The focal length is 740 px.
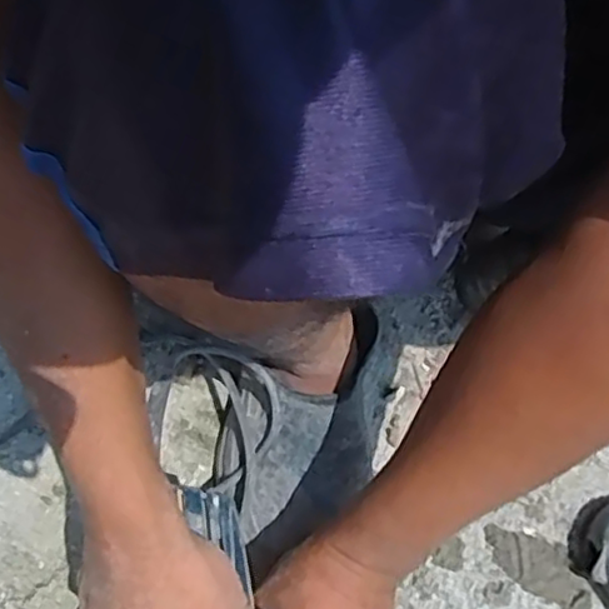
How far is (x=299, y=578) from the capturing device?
425 mm

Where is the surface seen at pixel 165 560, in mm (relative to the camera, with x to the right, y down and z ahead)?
(-63, 112, 319)

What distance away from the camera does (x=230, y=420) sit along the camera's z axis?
0.559 m

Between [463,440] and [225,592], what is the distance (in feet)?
0.433

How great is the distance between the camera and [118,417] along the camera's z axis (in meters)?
0.316

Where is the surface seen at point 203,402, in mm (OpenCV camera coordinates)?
(-86, 78, 590)

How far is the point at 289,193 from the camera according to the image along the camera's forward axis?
0.491 feet

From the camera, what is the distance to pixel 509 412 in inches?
13.91

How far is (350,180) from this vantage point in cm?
15.0

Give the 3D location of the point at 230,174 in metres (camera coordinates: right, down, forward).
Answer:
(-0.017, -0.027, 0.153)

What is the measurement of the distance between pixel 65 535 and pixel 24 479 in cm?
5.5

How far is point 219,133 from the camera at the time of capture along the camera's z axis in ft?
0.496

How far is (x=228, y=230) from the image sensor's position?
15.9 centimetres

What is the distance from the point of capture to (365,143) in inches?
5.88
